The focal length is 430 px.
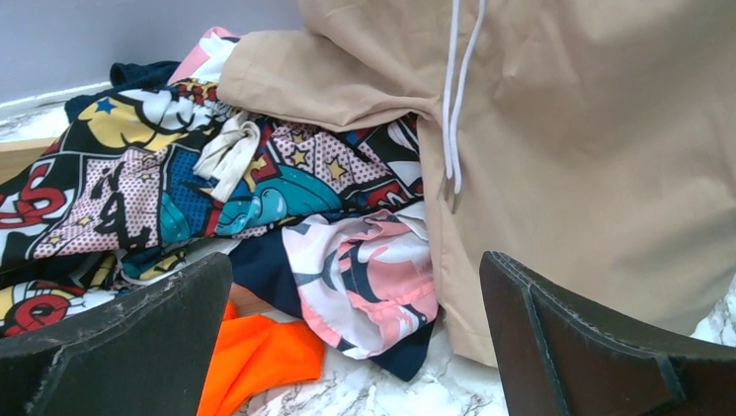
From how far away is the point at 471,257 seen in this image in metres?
0.365

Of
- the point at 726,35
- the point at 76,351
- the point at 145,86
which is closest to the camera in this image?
the point at 76,351

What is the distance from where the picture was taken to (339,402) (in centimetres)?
34.7

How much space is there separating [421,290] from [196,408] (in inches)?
10.73

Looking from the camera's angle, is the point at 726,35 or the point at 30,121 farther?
the point at 30,121

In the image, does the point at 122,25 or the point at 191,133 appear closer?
the point at 191,133

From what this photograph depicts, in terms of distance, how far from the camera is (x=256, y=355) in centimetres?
33.8

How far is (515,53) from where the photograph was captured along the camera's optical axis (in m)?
0.314

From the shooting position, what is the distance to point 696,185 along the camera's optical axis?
0.290 m

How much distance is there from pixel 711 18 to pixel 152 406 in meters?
0.331

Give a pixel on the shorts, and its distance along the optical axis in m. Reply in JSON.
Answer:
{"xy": [598, 114], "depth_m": 0.305}

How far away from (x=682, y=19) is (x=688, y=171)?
0.103 m

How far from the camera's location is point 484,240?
0.372 metres

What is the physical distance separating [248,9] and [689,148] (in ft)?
2.072

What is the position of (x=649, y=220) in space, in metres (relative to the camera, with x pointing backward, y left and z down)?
(-0.314, -0.212, 0.010)

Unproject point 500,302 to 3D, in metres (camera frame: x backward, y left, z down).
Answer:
(-0.127, -0.040, 0.029)

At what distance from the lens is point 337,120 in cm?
39.6

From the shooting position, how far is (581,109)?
0.309m
